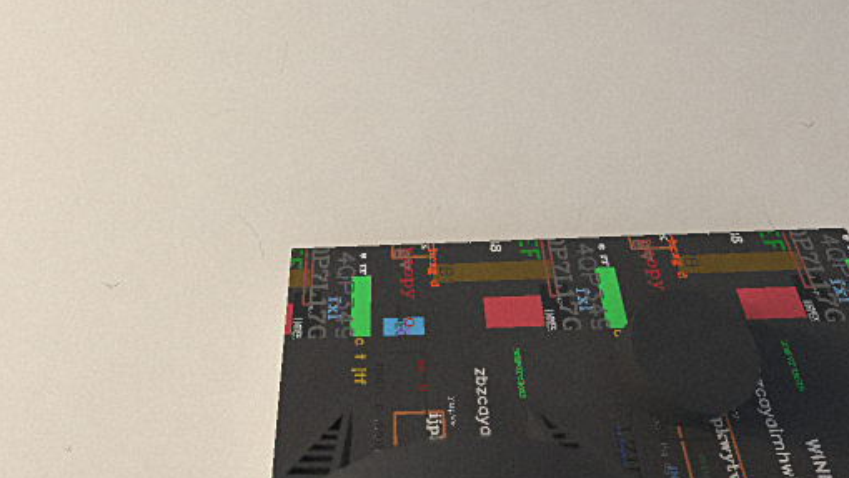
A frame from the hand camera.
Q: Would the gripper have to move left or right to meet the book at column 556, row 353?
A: right
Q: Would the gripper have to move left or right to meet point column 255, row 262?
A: left
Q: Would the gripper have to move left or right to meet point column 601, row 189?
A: right
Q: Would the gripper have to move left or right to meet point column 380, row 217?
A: left
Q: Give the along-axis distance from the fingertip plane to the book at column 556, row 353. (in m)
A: 0.048 m
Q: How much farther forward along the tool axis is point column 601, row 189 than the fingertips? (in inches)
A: 4.8 in
